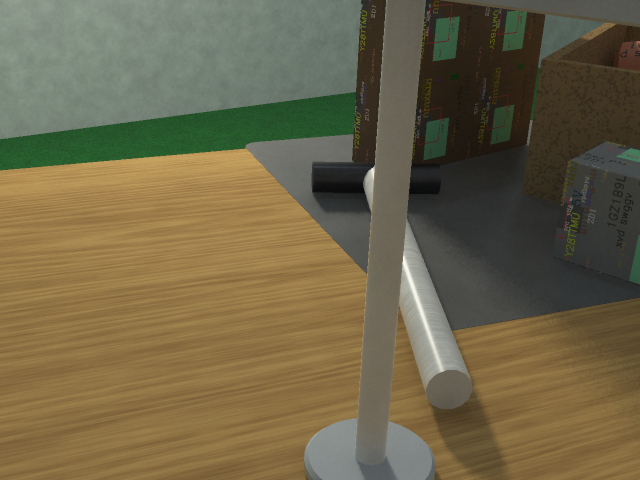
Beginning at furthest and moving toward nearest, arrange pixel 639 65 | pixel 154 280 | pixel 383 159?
1. pixel 639 65
2. pixel 154 280
3. pixel 383 159

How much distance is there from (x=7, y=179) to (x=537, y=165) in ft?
1.515

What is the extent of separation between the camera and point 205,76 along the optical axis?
3.502m

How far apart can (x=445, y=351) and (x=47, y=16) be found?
2.940 metres

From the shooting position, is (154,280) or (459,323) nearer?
(459,323)

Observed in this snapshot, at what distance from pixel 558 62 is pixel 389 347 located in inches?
16.33

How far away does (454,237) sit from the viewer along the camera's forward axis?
2.158 feet

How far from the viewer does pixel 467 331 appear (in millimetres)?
526

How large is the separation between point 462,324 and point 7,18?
2.850 meters

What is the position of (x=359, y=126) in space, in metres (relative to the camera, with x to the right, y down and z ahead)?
(0.037, -0.107, 0.795)

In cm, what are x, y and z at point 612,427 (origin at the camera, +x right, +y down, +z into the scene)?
(15.3, 9.8, 44.1)

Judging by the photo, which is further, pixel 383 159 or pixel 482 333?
pixel 482 333

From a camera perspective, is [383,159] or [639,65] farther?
[639,65]

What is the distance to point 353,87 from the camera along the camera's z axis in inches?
155.71

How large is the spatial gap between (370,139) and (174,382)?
388 millimetres

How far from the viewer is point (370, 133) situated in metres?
0.785

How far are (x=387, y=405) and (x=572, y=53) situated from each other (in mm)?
475

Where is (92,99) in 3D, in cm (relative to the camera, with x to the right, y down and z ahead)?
(-88.0, -54.3, 326.5)

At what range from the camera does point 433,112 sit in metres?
0.781

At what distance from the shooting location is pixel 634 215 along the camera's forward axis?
0.580m

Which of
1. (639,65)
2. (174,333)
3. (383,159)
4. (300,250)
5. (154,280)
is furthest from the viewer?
(639,65)

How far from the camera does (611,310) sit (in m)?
0.559

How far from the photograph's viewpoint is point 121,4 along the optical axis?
3.194m
